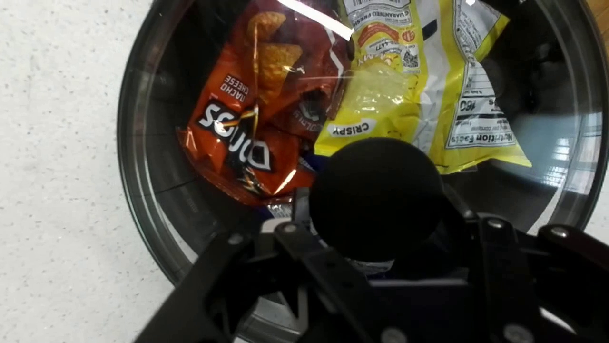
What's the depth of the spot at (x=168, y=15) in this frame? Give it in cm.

About 19.1 cm

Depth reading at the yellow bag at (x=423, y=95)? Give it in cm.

About 18.0 cm

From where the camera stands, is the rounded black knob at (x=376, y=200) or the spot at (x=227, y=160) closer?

The rounded black knob at (x=376, y=200)

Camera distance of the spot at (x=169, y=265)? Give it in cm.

About 21.0 cm

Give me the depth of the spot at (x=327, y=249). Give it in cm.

About 10.3 cm

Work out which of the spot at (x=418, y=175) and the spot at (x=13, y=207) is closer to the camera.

The spot at (x=418, y=175)

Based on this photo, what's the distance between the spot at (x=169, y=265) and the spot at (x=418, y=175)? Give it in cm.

About 15.5 cm

